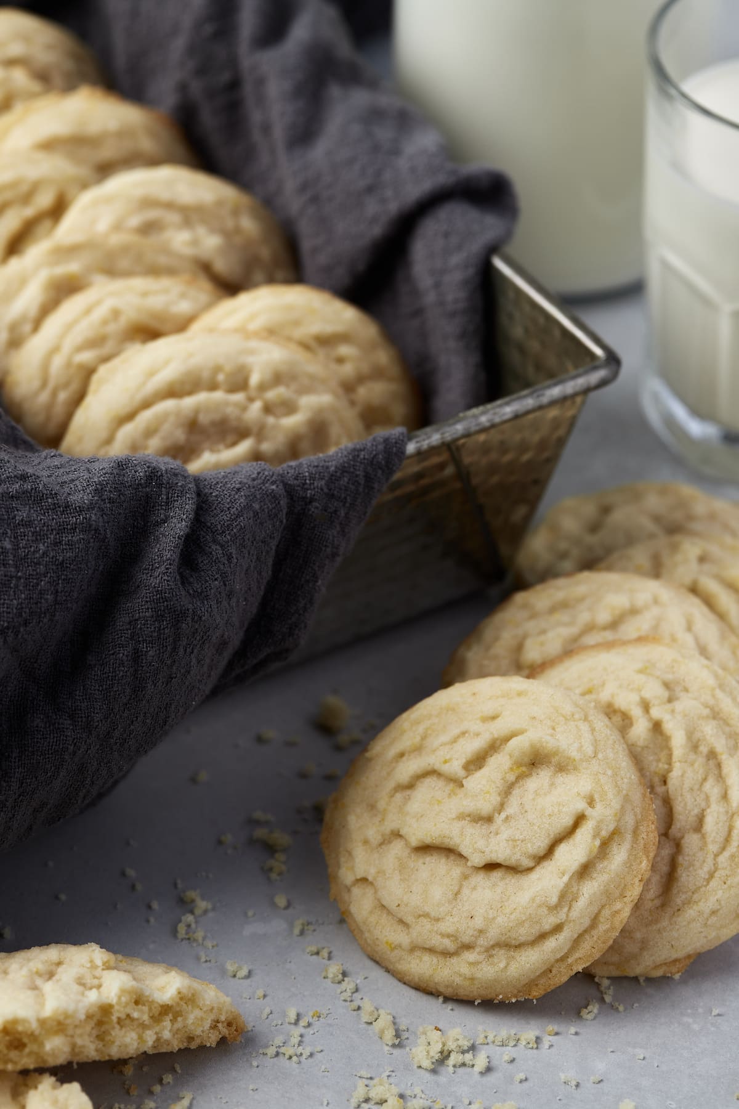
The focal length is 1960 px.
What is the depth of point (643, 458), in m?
0.582
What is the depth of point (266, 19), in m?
0.573
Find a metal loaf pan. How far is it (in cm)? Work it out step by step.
Pixel: (471, 472)
Endpoints: (308, 655), (574, 316)
Span in the image = √((574 - 308)² + (655 - 316)²) = 431 px
True span ≈ 10.9 cm
Depth = focal length · true span / span in the image = 1960 · 10.9 / 431 = 49.6 cm
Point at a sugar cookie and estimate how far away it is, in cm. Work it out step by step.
Pixel: (491, 841)
Endpoints: (358, 937), (624, 744)
Span in the image = √((624 - 358)² + (937 - 744)²) = 329 px
True span ≈ 7.1 cm
Depth = focal length · true span / span in the image = 1960 · 7.1 / 329 = 42.3 cm
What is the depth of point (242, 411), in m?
0.458
